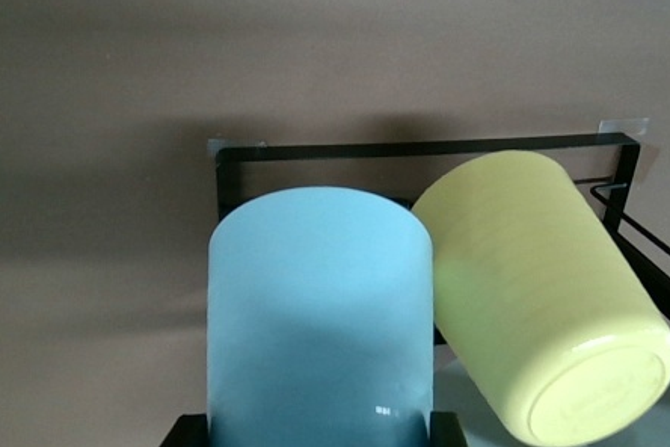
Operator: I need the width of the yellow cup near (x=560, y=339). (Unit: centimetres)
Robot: I'd say 6.5 cm.
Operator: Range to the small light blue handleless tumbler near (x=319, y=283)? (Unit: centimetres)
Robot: It's 14.9 cm away.
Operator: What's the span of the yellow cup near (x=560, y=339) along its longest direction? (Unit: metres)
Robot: About 0.107 m, I think.
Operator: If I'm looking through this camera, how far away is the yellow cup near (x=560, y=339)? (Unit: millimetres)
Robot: 171 mm, roughly.
